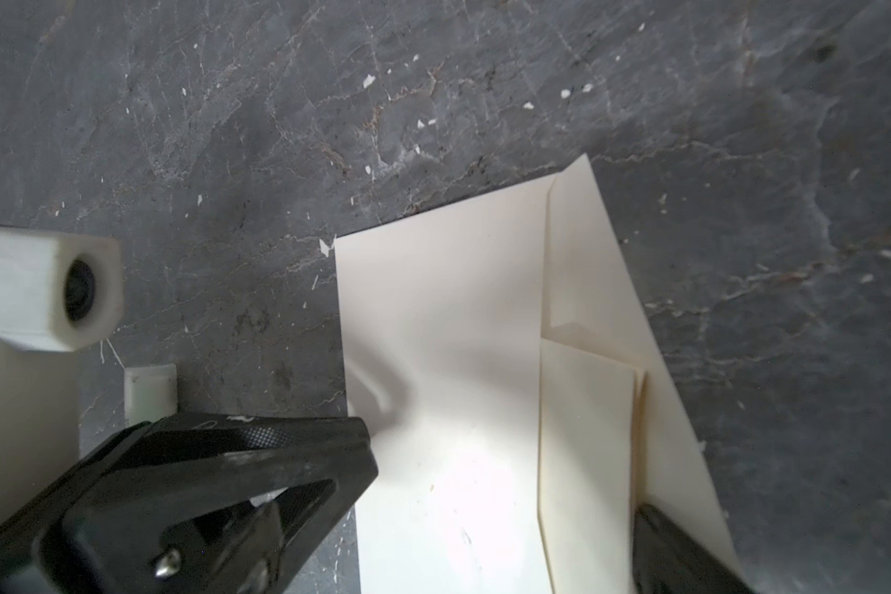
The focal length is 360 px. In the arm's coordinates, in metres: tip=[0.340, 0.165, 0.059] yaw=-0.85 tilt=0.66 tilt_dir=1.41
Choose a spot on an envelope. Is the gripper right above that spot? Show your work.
Envelope: pixel (512, 394)
Spot straight below the gripper: (507, 459)
Error right in the image ≈ 0.002 m
Error up in the image ≈ 0.024 m
Image right, in the arm's axes = (cos(yaw), sin(yaw)) = (cos(-0.85), sin(-0.85)) = (0.660, -0.751)
Image up, in the arm's axes = (-sin(yaw), cos(yaw)) = (0.751, 0.660)
Move = error right × image right + error up × image up = 0.002 × (0.660, -0.751) + 0.024 × (0.751, 0.660) = (0.019, 0.014) m
Goal = tip + move = (0.340, 0.165) + (0.019, 0.014) = (0.359, 0.179) m
Distance to move = √(0.019² + 0.014²) = 0.024 m
Lined up (within 0.02 m)? 0.024 ≥ 0.02, so no
